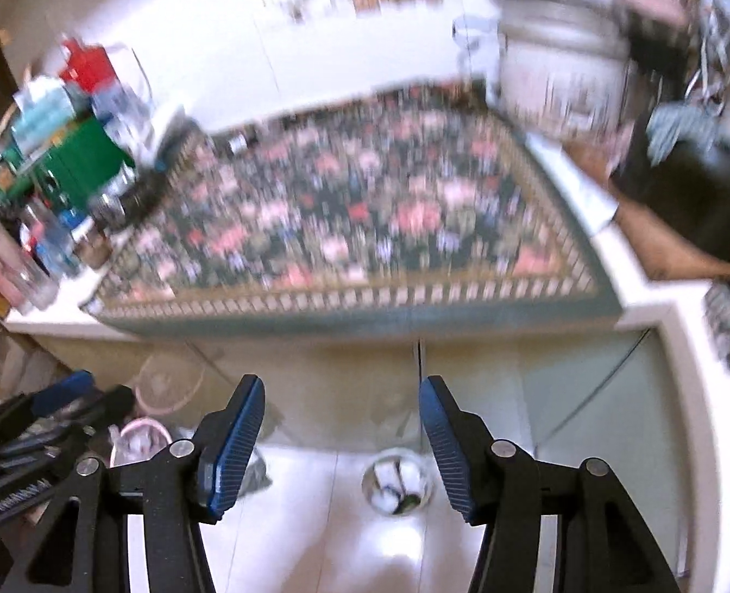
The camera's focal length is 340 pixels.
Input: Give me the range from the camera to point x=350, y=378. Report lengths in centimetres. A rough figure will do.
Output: Maybe 48 centimetres.
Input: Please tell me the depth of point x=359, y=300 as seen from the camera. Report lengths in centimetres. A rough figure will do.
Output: That's 33 centimetres.
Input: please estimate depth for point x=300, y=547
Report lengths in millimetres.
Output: 773 millimetres, roughly.
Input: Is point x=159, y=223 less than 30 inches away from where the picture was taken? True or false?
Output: True
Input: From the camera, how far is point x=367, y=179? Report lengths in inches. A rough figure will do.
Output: The camera is 19 inches from point x=367, y=179.
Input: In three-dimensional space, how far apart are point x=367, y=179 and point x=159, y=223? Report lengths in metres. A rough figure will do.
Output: Around 0.39 metres, point to point.
